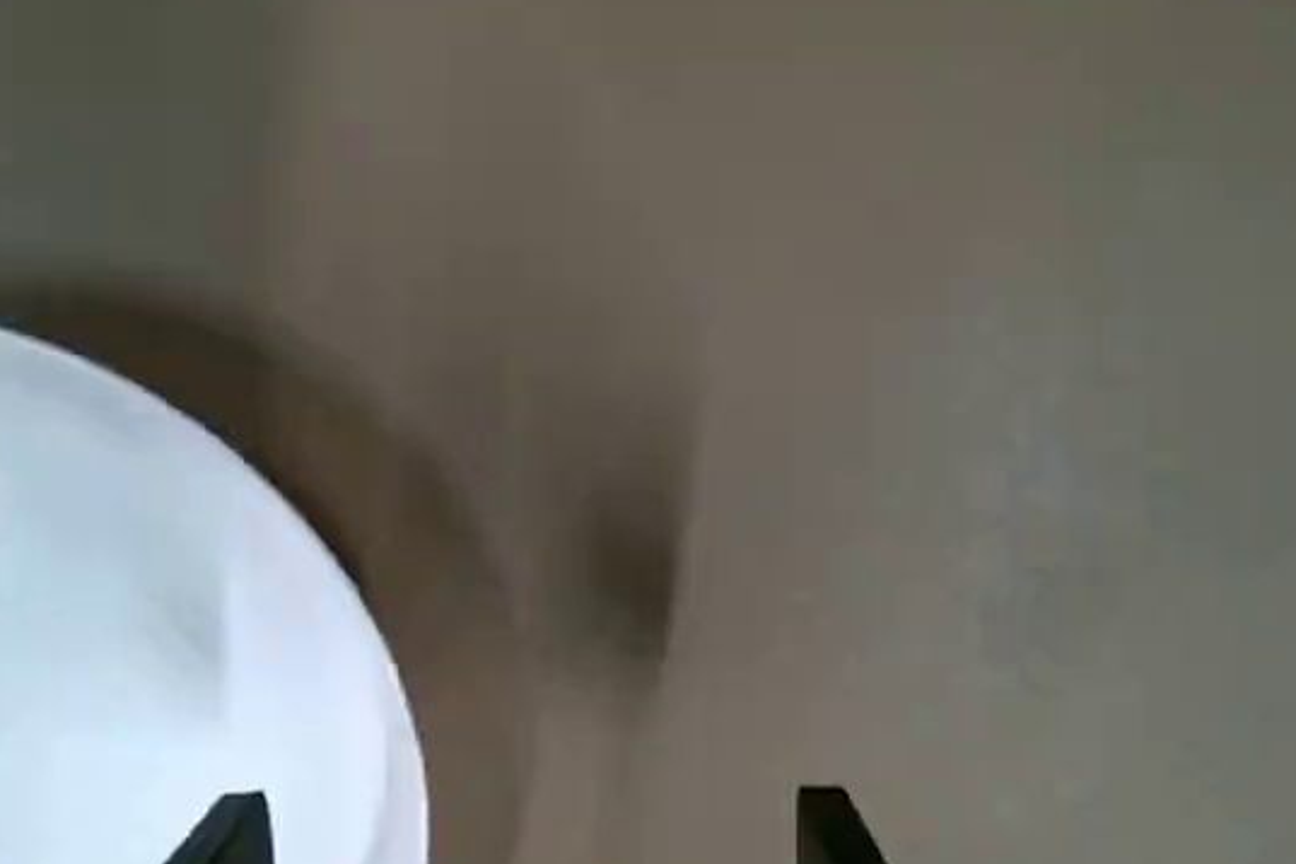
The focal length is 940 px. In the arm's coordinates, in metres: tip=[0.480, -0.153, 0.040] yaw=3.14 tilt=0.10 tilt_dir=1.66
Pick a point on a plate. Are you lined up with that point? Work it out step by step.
Plate: at (90, 633)
Going straight down, the gripper lands at: (552, 696)
Offset right in the picture ≈ -0.095 m
Offset up in the picture ≈ 0.015 m
Picture right, in the arm's axes = (cos(yaw), sin(yaw)) = (cos(3.14), sin(3.14)) = (-1.000, 0.002)
Picture up, in the arm's axes = (-sin(yaw), cos(yaw)) = (-0.002, -1.000)
Move = offset right × picture right + offset up × picture up = -0.095 × (-1.000, 0.002) + 0.015 × (-0.002, -1.000) = (0.095, -0.015) m
Goal = tip + move = (0.480, -0.153) + (0.095, -0.015) = (0.575, -0.168) m
Distance to move = √(0.095² + (-0.015)²) = 0.096 m
Lined up (within 0.02 m)? 0.096 ≥ 0.02, so no
